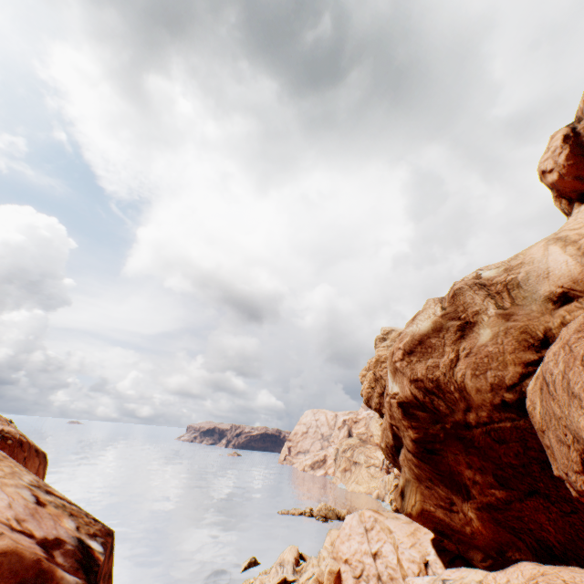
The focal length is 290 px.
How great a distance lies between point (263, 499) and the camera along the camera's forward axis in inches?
2899

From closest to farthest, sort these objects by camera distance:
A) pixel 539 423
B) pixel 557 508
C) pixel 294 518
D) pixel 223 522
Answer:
pixel 539 423 → pixel 557 508 → pixel 223 522 → pixel 294 518

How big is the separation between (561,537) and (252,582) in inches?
1186

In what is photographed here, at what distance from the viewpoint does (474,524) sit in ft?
53.0

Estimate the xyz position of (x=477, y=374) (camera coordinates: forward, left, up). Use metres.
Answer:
(14.90, -9.47, -4.21)

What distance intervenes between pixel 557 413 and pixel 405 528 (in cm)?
2037

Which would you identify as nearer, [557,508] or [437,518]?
[557,508]

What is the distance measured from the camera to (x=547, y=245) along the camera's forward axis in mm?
13570

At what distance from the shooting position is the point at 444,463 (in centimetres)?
1686

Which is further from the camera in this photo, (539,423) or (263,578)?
(263,578)

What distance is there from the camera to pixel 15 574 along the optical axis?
457 centimetres

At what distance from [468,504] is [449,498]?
3.56ft

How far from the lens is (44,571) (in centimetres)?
494

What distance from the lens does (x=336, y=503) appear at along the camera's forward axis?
3027 inches

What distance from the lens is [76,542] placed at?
21.3 feet

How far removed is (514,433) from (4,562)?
18.0 meters

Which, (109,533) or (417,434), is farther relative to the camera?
(417,434)

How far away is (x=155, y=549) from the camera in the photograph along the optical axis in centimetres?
4122

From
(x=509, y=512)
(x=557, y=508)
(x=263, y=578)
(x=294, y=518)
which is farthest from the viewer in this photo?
(x=294, y=518)

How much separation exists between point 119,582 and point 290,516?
38.0 metres

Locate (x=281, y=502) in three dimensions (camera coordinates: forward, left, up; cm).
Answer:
(7275, 261, -5240)

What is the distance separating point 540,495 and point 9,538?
2030 cm

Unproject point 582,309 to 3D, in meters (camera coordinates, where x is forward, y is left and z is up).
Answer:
(12.61, -12.55, -0.77)
